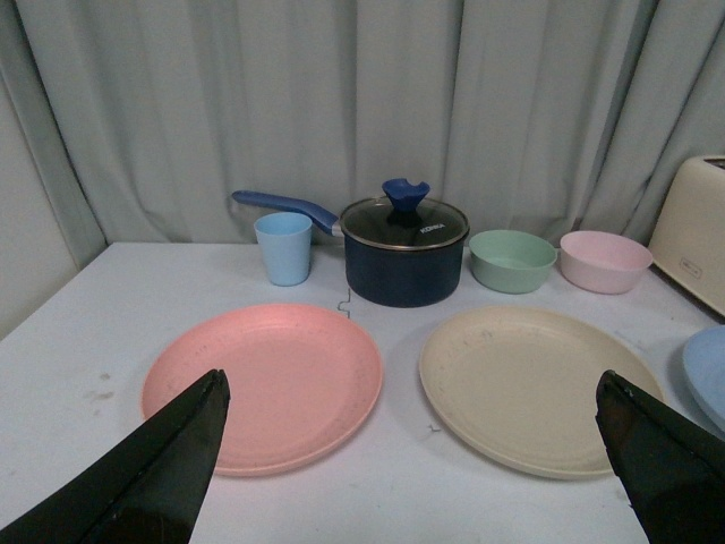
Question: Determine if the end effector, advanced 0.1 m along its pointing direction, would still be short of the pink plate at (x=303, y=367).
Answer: yes

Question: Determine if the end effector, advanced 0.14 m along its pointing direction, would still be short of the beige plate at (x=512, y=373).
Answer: yes

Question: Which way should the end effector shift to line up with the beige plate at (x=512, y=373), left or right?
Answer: Going by the photo, right.

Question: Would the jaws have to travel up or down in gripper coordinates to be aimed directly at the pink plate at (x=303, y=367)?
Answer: It's down.

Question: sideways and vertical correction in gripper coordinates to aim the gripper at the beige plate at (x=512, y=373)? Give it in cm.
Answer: Shift 14.7 cm right and 24.8 cm down.

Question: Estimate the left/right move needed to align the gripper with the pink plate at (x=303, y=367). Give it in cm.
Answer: 7.1 cm left, approximately.

